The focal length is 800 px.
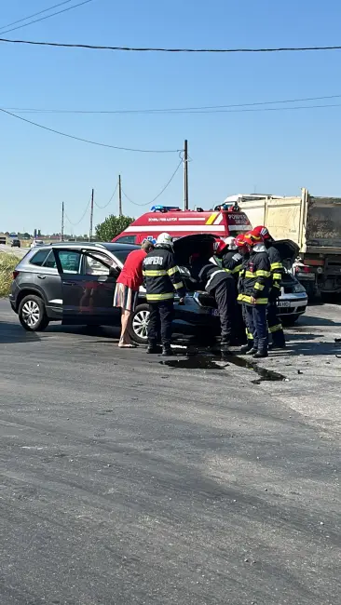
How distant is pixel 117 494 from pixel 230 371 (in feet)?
17.6

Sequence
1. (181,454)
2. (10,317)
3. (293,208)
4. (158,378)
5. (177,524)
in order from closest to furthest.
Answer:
(177,524) → (181,454) → (158,378) → (10,317) → (293,208)

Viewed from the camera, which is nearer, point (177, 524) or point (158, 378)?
point (177, 524)

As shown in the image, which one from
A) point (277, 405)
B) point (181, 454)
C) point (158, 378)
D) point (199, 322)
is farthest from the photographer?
point (199, 322)

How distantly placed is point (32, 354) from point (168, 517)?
7.23 m

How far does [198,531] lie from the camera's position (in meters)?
4.66

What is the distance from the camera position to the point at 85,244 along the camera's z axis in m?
13.8

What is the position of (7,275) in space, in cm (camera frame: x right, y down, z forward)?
(-510, -83, 2497)

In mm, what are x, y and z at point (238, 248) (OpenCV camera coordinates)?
(1045, -832, 12148)

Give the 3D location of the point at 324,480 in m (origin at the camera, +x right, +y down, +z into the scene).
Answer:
(1.11, 1.28, 5.71)

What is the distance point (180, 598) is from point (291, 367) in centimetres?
720

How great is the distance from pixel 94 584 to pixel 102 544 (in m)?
0.49

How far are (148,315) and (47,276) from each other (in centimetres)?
232

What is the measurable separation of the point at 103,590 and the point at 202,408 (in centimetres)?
434

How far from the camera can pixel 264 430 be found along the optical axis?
283 inches

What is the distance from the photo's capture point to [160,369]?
10.6 metres

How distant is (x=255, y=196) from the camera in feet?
85.2

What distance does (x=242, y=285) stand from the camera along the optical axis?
1201cm

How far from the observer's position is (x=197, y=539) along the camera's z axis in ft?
14.9

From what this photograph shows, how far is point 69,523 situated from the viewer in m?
4.75

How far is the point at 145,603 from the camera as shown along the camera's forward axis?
3.72 m

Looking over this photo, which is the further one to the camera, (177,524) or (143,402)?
(143,402)

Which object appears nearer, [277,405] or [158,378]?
[277,405]
